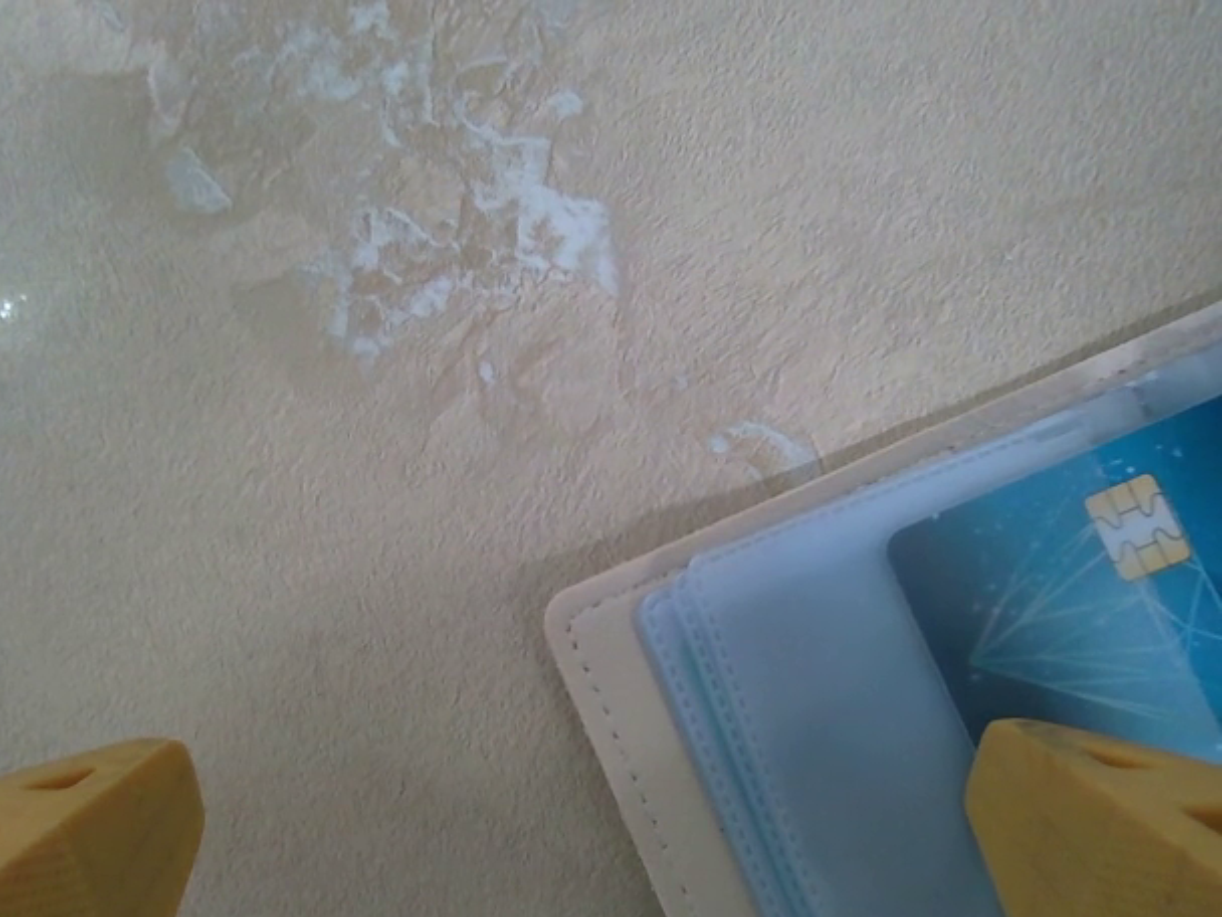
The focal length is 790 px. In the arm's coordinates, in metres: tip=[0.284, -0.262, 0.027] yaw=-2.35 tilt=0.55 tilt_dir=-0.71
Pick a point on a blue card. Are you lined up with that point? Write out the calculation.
Blue card: pixel (1064, 594)
Spot straight below the gripper: (580, 740)
Gap right in the picture ≈ 0.060 m
Gap up in the picture ≈ 0.021 m
Picture right, in the arm's axes = (cos(yaw), sin(yaw)) = (cos(-2.35), sin(-2.35)) = (-0.703, -0.711)
Picture up, in the arm's axes = (-sin(yaw), cos(yaw)) = (0.711, -0.703)
Move = gap right * picture right + gap up * picture up = 0.060 * (-0.703, -0.711) + 0.021 * (0.711, -0.703) = (-0.027, -0.057) m
Goal = tip + move = (0.284, -0.262) + (-0.027, -0.057) = (0.257, -0.319) m
Length of the move = sqrt((-0.027)^2 + (-0.057)^2) = 0.063 m
Lined up (within 0.02 m)? 0.063 >= 0.02, so no
